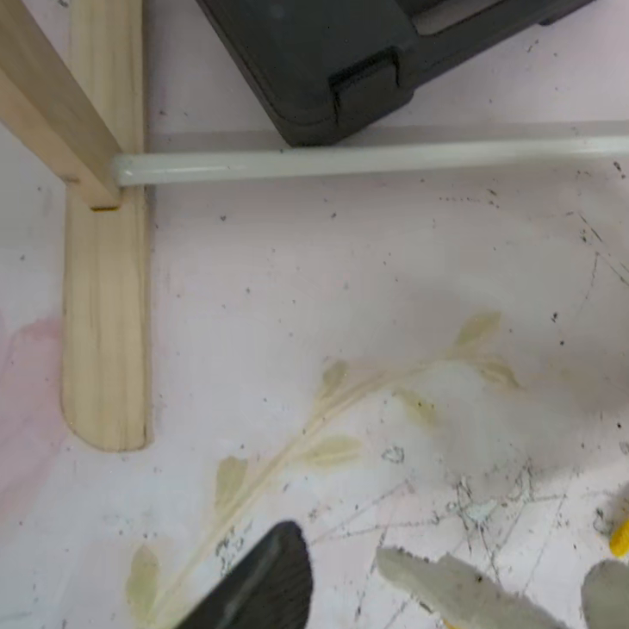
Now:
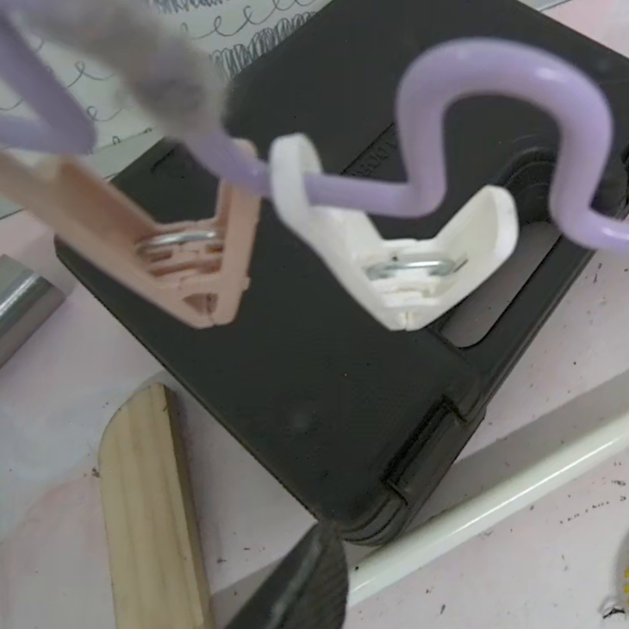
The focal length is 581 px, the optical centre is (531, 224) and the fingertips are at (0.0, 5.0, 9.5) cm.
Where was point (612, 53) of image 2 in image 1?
out of view
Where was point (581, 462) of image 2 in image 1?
[470, 155]
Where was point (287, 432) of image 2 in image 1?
[263, 14]
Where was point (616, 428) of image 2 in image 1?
[504, 146]
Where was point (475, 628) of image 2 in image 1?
[353, 237]
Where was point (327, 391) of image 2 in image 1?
[301, 4]
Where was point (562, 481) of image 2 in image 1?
[452, 163]
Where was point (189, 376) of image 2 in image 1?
out of view
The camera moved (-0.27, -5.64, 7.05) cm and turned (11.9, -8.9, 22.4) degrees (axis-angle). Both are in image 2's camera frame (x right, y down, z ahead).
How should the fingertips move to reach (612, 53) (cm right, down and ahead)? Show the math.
Same point in image 1: out of view, so can't triangulate
Depth ~ 28.7 cm
Right of the camera ~ 4.0 cm
Down from the camera ~ -7.9 cm
Offset = (right, down, depth) - fingertips = (4.0, -7.9, 28.7) - (0.0, 5.0, 9.5) = (4.0, -12.9, 19.2) cm
Between the fingers? no
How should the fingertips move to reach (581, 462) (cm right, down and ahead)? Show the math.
Same point in image 1: (470, 155)
Lens distortion: small, but non-square pixels can throw off triangulation
Depth ~ 23.6 cm
Right of the camera ~ 2.0 cm
Down from the camera ~ 9.0 cm
Offset = (right, down, depth) - fingertips = (2.0, 9.0, 23.6) - (0.0, 5.0, 9.5) = (2.0, 4.0, 14.1) cm
Between the fingers? no
